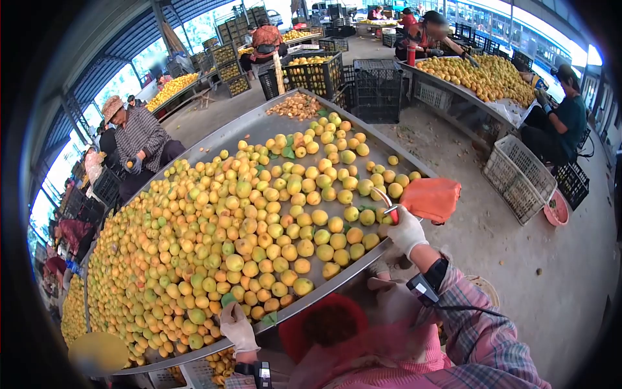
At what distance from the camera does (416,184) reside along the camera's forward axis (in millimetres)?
568

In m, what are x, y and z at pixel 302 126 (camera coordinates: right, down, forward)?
(-0.120, -0.334, 0.917)

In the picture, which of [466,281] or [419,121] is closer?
[466,281]

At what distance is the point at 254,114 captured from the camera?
1.058 m

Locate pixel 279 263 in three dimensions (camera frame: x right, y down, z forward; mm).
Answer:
(-130, 183, 508)

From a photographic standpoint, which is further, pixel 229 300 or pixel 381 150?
pixel 381 150

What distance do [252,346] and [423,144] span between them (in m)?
1.503

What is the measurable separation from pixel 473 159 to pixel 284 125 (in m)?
1.330

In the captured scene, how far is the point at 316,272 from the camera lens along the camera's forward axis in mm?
513

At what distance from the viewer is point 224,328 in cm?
34.0

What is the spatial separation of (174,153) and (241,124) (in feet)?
1.572

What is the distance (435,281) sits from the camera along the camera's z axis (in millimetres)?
309

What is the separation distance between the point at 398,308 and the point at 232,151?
1.058 m

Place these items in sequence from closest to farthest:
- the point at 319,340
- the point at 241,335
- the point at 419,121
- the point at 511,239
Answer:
the point at 241,335
the point at 319,340
the point at 511,239
the point at 419,121

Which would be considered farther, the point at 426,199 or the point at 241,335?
the point at 426,199

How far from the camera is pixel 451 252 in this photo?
844 millimetres

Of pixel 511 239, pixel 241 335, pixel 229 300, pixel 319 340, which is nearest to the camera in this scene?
pixel 241 335

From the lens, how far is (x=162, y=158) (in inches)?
40.51

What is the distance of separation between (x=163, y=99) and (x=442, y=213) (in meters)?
3.847

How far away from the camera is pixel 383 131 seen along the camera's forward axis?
1413 mm

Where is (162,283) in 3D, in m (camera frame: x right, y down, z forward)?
(-0.562, 0.298, 0.452)

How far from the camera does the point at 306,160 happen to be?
783 mm

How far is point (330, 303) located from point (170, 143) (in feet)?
4.317
